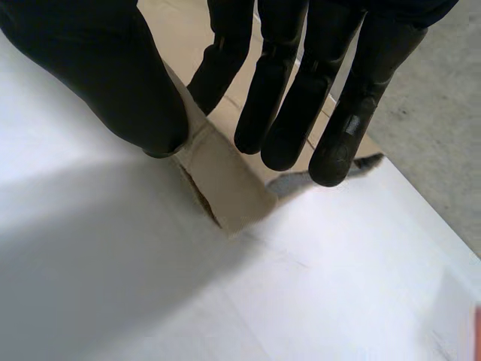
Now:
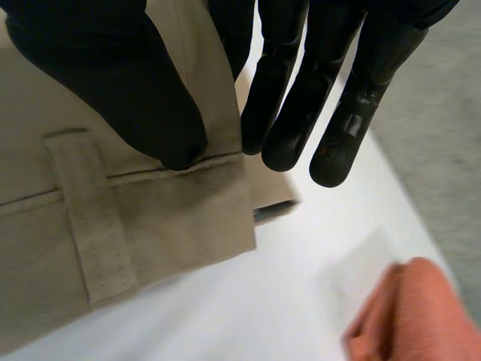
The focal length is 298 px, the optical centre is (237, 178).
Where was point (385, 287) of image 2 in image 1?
out of view
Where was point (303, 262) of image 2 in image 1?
[396, 321]
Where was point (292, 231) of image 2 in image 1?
[373, 283]
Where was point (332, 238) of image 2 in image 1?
[411, 287]
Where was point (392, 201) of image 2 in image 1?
[443, 237]
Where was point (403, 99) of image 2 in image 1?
[425, 132]
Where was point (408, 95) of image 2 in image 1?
[430, 127]
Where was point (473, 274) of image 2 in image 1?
out of view
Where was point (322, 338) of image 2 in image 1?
out of view
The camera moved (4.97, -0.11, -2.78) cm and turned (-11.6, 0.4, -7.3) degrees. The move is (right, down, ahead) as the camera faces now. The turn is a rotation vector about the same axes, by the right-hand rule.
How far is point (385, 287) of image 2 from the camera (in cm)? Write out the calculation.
Same point in image 1: out of view, so can't triangulate
Depth by eye ≈ 35.0 cm
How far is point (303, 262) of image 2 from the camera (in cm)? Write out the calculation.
Same point in image 1: (396, 321)
Lens distortion: small
Corrected for the turn = (396, 321) rotated by (11.6, -0.4, 7.3) degrees = (367, 269)
Shift in x = 367 − 303 = 64 px
Pixels from centre = 367 − 237 = 130 px
Depth = (focal length × move right − pixels from centre × move ahead) ÷ shift = (298 × 4.97 − 130 × (-2.78)) ÷ 64 = (1481.06 − (-361.4)) ÷ 64 = 1842.46 ÷ 64 = 28.8 cm
